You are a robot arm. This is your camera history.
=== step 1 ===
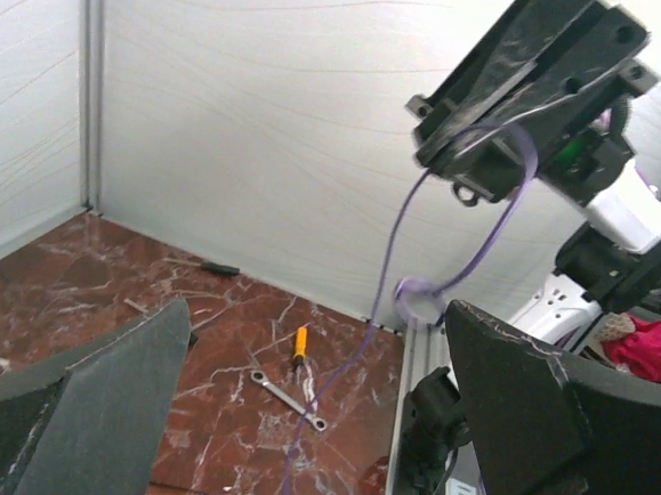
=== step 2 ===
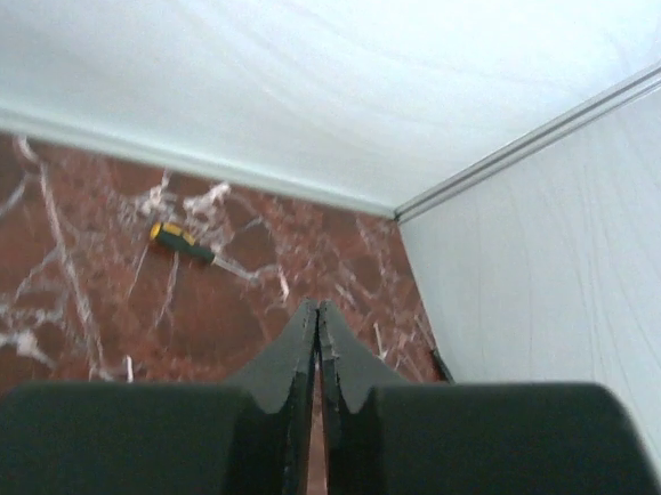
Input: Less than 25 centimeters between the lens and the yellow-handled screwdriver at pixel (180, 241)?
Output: No
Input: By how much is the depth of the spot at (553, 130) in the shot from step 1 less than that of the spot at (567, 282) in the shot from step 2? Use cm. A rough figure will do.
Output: 56
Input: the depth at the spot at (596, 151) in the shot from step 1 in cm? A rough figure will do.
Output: 31
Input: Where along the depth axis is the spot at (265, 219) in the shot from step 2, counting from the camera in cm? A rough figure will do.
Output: 66
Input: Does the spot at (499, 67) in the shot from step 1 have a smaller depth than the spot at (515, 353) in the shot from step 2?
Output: Yes
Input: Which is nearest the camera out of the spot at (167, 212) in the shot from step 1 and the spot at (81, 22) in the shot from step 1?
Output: spot at (81, 22) in the shot from step 1
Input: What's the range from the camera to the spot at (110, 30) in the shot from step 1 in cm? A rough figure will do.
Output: 78
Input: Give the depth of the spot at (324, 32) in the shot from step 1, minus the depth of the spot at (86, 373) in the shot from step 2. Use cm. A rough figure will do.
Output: 29
